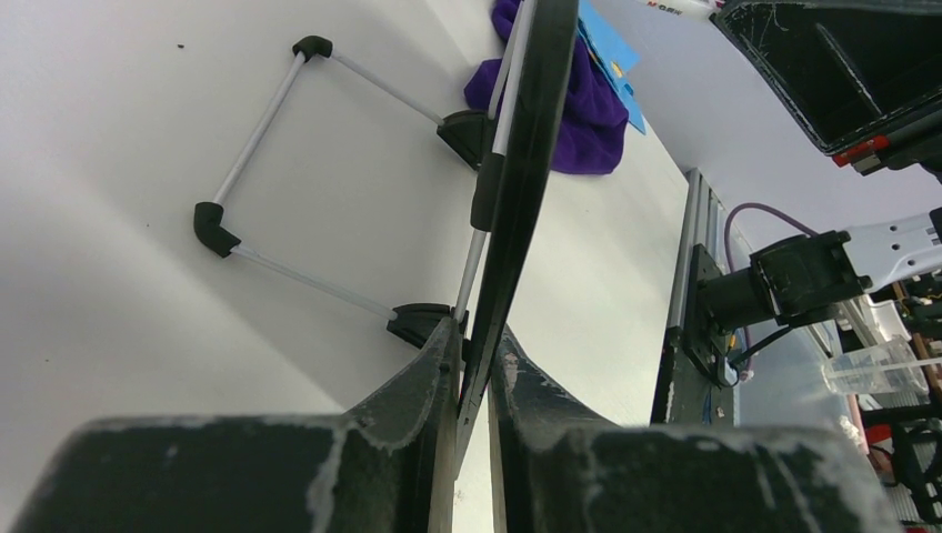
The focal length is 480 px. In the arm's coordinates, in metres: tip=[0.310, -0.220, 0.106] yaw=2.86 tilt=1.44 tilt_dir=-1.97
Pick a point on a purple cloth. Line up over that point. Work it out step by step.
Purple cloth: at (590, 143)
Where the gripper would land: (328, 396)
Gap right in the picture ≈ 0.231 m
Gap up in the picture ≈ 0.289 m
Picture right, in the arm's axes = (cos(yaw), sin(yaw)) = (cos(2.86), sin(2.86)) = (-0.961, 0.278)
Picture up, in the arm's axes = (-sin(yaw), cos(yaw)) = (-0.278, -0.961)
Move = gap right × picture right + gap up × picture up = 0.231 × (-0.961, 0.278) + 0.289 × (-0.278, -0.961) = (-0.302, -0.214) m
Goal = tip + move = (0.310, -0.220) + (-0.302, -0.214) = (0.008, -0.434) m
Distance to move = √((-0.302)² + (-0.214)²) = 0.370 m
Lined up before moving (within 0.02 m)? 0.370 ≥ 0.02, so no
